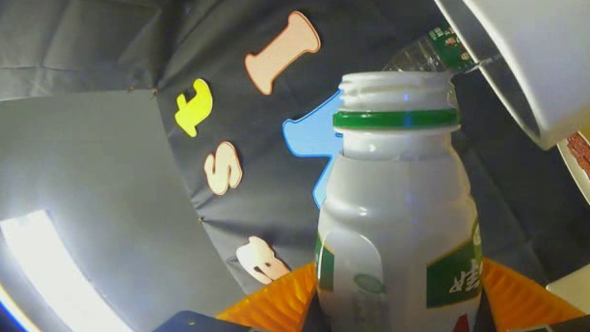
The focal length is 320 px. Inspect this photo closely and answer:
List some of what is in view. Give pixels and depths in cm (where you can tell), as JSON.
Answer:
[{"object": "cup", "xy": [589, 1]}, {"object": "bottle", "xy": [396, 253], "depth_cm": 8.0}]

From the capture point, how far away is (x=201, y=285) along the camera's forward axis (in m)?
1.41

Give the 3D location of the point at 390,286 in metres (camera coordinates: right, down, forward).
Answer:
(0.024, 0.040, 0.082)

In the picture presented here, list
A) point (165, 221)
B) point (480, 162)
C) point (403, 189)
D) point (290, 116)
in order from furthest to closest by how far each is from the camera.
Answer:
point (165, 221) → point (290, 116) → point (480, 162) → point (403, 189)

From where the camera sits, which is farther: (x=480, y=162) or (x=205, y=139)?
(x=205, y=139)

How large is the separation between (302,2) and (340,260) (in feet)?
2.87

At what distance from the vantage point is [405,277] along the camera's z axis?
0.262 feet

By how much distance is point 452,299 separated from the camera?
8.0 centimetres

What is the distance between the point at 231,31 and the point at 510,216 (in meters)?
0.99

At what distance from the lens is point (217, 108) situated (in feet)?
3.54

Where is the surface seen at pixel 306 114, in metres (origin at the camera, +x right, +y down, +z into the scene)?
(0.028, -0.164, 0.882)

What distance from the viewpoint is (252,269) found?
1.18 metres

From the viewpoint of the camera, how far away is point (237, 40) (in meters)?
0.93

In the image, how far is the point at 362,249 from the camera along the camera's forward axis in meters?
0.08

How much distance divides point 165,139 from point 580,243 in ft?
4.82

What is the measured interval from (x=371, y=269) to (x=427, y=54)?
29.8 centimetres

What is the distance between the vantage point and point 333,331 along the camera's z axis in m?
0.10

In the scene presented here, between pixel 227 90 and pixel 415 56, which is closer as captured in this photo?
pixel 415 56
